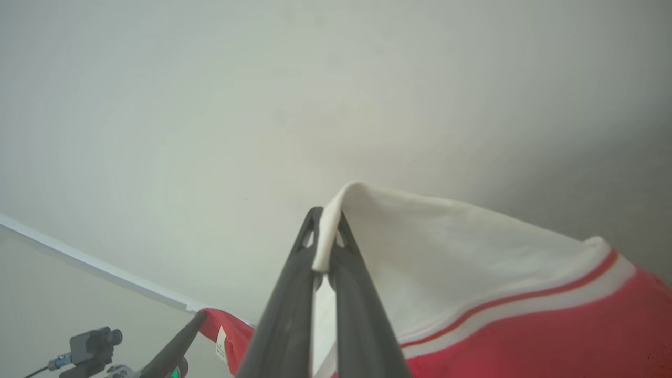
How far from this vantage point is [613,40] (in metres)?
0.252

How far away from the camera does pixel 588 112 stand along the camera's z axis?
0.990 feet

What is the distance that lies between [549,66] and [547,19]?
0.168 feet

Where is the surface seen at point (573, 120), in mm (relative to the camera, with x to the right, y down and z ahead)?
(297, -111, 312)

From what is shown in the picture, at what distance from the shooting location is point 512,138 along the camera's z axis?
1.146 feet

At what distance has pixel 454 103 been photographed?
0.343 meters

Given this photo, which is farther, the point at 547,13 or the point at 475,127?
the point at 475,127

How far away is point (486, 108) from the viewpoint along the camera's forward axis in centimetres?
33.5

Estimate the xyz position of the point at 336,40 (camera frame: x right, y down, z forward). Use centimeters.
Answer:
(0.1, -21.6, 32.9)

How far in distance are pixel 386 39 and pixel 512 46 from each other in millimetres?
143

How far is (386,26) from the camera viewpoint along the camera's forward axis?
1.000ft

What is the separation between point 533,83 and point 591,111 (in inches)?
3.16

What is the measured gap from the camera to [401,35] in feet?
1.009

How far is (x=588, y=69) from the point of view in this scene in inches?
10.87

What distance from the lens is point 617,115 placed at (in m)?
0.293

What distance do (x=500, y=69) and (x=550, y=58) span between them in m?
0.051

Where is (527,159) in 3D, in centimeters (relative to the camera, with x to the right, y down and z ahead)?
(27.1, -7.0, 36.0)

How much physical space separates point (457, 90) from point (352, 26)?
0.509ft

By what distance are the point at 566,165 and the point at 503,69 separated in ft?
0.547
